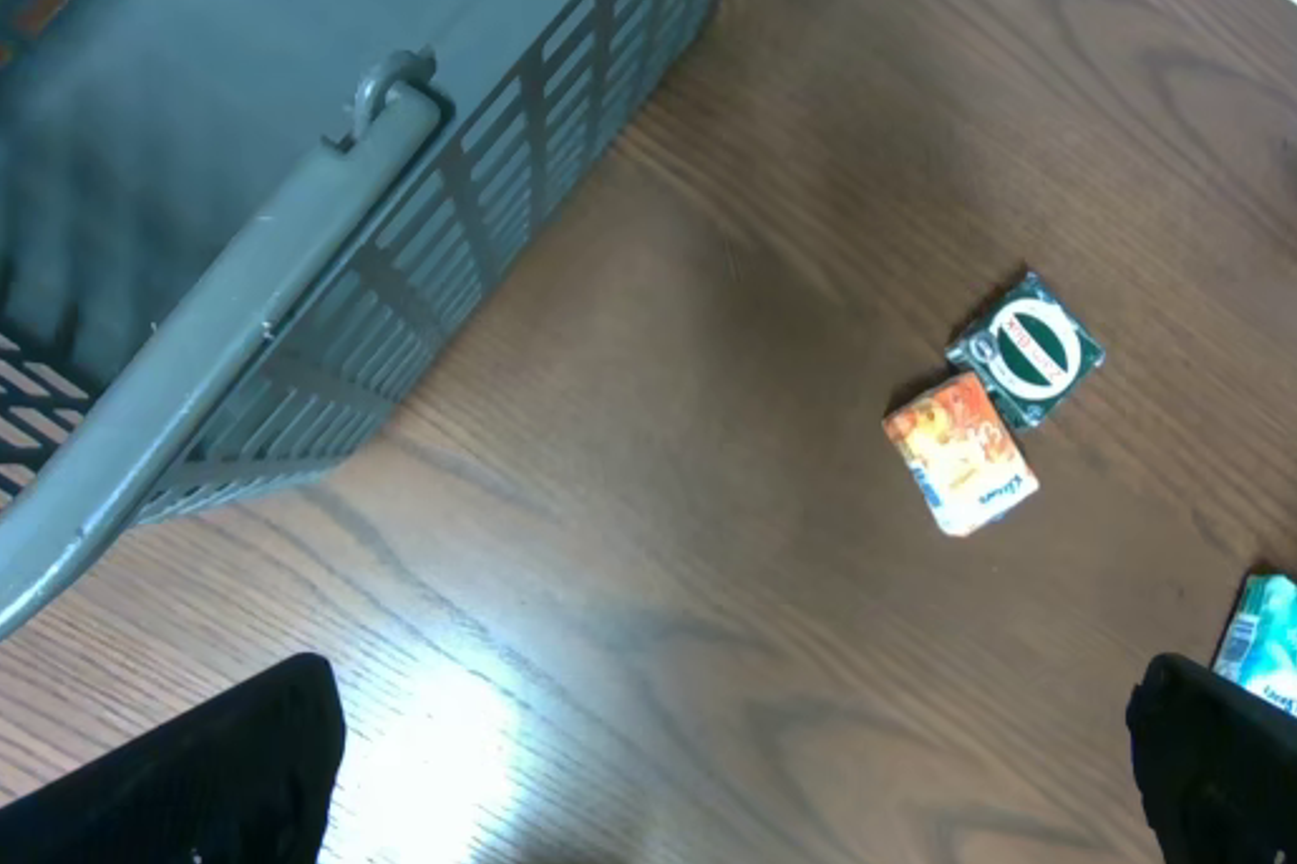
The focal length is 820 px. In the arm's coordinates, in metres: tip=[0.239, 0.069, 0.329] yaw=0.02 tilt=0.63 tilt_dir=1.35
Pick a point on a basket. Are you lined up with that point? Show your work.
Basket: at (99, 313)
Spot straight below the gripper: (614, 573)
Offset right in the image ≈ -0.257 m
Offset up in the image ≈ 0.124 m
Image right, in the arm's axes = (cos(yaw), sin(yaw)) = (cos(0.02), sin(0.02)) = (1.000, 0.020)
Image up, in the arm's axes = (-sin(yaw), cos(yaw)) = (-0.020, 1.000)
Move = offset right × image right + offset up × image up = -0.257 × (1.000, 0.020) + 0.124 × (-0.020, 1.000) = (-0.259, 0.119) m
Goal = tip + move = (0.239, 0.069) + (-0.259, 0.119) = (-0.020, 0.188) m
Length of the move = √((-0.259)² + 0.119²) = 0.285 m
Lined up (within 0.02 m)? 0.285 ≥ 0.02, so no
